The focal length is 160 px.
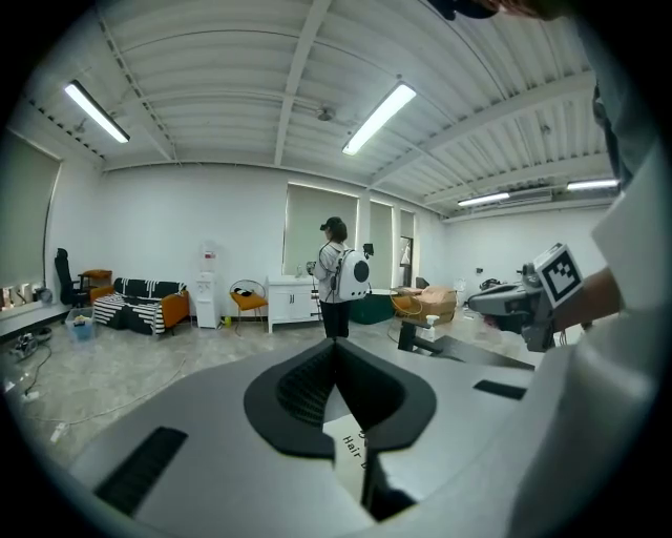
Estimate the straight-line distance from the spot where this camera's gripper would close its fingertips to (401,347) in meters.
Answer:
0.507

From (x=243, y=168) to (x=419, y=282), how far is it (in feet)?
14.346

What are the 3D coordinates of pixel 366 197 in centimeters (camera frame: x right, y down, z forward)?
(75.4, -149.2, 333.9)

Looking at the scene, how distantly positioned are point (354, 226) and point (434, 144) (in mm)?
2094

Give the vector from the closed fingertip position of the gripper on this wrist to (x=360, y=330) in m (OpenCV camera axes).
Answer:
(0.446, 1.050, 2.369)

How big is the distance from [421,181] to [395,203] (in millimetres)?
875

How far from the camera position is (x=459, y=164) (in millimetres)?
2077

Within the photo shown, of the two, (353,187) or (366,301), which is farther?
(353,187)

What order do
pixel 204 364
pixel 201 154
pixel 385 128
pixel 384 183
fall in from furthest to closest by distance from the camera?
pixel 384 183
pixel 201 154
pixel 385 128
pixel 204 364

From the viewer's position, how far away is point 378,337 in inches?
87.74

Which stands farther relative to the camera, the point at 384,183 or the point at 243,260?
the point at 384,183

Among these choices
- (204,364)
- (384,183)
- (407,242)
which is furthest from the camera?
(407,242)

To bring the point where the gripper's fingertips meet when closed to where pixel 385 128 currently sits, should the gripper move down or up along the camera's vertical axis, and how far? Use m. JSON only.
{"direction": "up", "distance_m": 1.645}

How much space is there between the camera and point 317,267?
1.422 metres

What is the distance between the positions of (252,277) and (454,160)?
3956 millimetres

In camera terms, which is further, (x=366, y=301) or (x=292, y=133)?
(x=366, y=301)

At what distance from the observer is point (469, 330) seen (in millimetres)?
2190

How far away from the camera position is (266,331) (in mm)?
2170

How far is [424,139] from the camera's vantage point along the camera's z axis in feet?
5.542

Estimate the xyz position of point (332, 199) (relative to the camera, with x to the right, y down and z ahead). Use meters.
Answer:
(-0.017, -1.309, 3.068)

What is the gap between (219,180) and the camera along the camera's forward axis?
84.13 inches

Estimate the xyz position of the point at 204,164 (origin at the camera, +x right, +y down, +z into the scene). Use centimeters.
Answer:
(-220.2, -170.0, 198.7)

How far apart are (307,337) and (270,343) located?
513mm

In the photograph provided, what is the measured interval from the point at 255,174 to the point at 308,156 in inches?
37.99

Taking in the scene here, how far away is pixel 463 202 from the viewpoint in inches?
115.53

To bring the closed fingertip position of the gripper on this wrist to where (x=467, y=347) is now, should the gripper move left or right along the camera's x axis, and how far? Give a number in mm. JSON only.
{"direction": "right", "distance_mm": 621}

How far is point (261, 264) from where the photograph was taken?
2514mm
